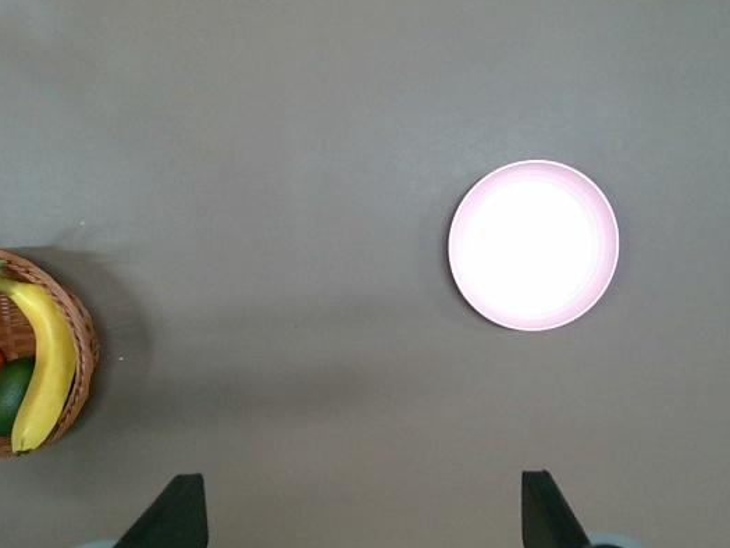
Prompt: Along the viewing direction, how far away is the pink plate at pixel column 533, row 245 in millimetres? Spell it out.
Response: Six hundred twenty-five millimetres.

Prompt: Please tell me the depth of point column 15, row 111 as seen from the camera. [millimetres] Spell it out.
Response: Six hundred seventy millimetres.

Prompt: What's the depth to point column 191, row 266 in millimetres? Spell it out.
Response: Six hundred sixty-nine millimetres.

